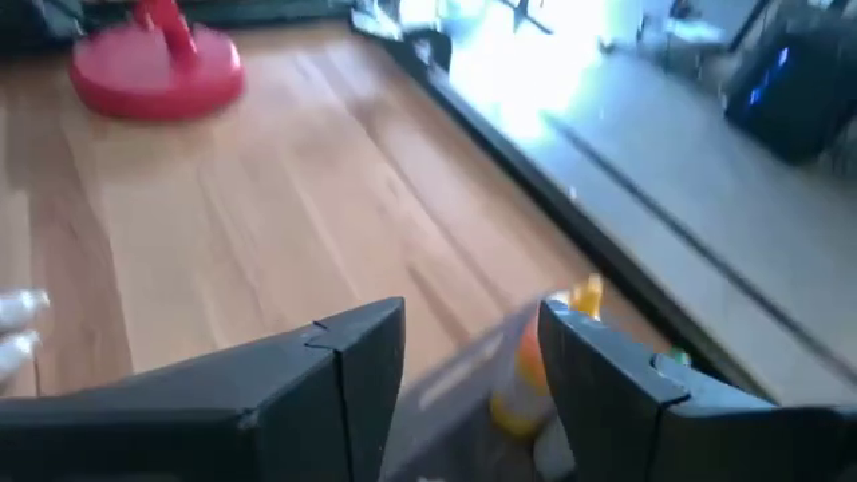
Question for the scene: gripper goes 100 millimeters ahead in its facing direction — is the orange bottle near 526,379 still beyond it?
no
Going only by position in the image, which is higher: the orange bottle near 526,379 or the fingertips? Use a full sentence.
The fingertips are higher in the image.
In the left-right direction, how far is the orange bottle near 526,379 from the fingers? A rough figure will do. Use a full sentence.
The left/right gap between the gripper fingers and the orange bottle near 526,379 measures 34 millimeters to the right.
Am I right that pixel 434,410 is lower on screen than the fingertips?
Yes.
